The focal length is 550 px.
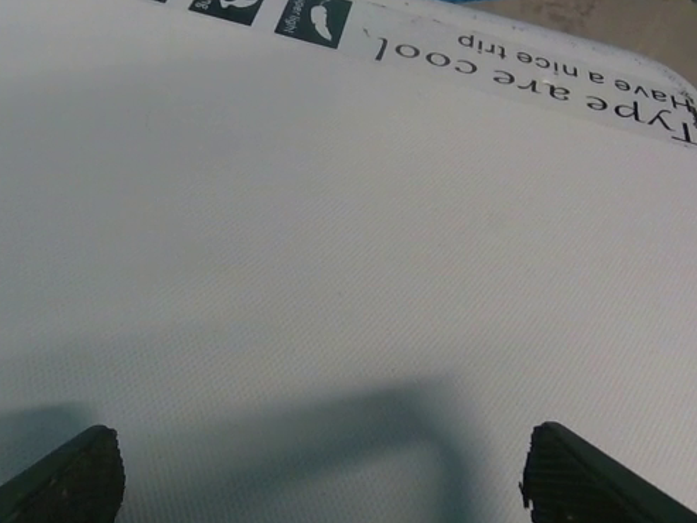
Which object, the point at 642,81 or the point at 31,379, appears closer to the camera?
the point at 31,379

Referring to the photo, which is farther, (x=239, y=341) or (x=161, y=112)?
(x=161, y=112)

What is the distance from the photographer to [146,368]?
0.101 m

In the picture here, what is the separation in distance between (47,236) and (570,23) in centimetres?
62.5

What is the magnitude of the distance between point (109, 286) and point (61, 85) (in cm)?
6.0

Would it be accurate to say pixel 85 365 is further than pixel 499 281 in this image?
No

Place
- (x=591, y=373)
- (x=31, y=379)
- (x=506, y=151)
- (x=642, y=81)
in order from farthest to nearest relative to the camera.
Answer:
(x=642, y=81), (x=506, y=151), (x=591, y=373), (x=31, y=379)

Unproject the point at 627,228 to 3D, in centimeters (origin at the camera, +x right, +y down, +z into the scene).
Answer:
(7.1, -0.8, 14.3)

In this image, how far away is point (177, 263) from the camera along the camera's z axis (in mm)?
113

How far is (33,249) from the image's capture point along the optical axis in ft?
0.357

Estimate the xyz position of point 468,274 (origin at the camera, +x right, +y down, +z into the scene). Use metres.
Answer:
(0.027, 0.003, 0.126)

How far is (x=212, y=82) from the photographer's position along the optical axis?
0.144 metres

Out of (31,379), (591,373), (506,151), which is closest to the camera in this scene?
(31,379)

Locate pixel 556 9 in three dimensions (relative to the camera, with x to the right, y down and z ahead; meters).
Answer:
(0.227, -0.276, 0.612)

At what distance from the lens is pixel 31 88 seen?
0.432 ft

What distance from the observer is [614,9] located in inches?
24.70

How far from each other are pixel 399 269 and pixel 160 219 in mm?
53

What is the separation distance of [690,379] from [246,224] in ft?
0.337

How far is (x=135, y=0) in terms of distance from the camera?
15.7 centimetres

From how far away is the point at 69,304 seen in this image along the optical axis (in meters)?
0.104

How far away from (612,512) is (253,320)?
2.70 inches

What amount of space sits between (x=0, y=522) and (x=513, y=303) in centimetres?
10.1

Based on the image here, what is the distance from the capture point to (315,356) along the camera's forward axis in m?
0.108
